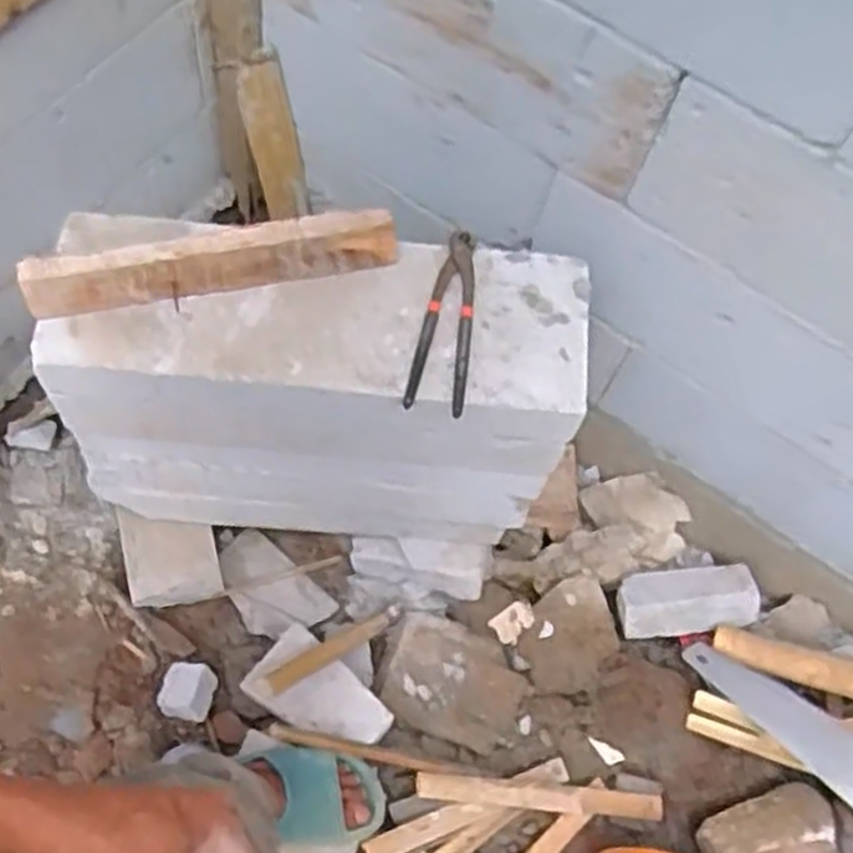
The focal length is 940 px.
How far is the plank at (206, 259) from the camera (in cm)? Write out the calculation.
Edges: (21, 292), (394, 232)
True span: about 40.1 cm
Span in the image = sqrt((394 - 21)^2 + (292 - 232)^2) = 378 px
Depth = focal length * true span / span in the image = 940 * 40.1 / 378 = 99.7 cm
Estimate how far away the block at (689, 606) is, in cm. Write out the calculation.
Edges: (617, 609), (761, 595)
True span: about 22.3 cm
Span in the image = sqrt((761 - 617)^2 + (609 - 595)^2) = 145 px
Depth = focal length * true span / span in the image = 940 * 22.3 / 145 = 144.6 cm
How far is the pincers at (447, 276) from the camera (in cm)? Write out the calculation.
Edges: (456, 230), (412, 406)
True span: about 19.3 cm
Span in the image = sqrt((456 - 412)^2 + (406 - 230)^2) = 181 px
Depth = focal length * true span / span in the image = 940 * 19.3 / 181 = 100.2 cm
